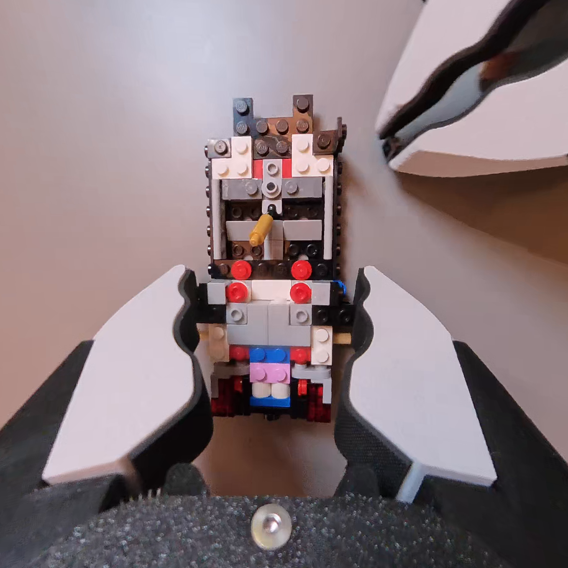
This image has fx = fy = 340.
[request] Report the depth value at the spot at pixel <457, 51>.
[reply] Looks like 10 cm.
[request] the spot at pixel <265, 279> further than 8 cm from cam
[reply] yes
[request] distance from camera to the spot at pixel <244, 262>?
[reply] It's roughly 14 cm from the lens.
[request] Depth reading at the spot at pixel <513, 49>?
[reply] That's 13 cm.
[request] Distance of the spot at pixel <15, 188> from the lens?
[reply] I'd estimate 16 cm.
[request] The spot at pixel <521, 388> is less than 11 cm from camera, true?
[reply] no
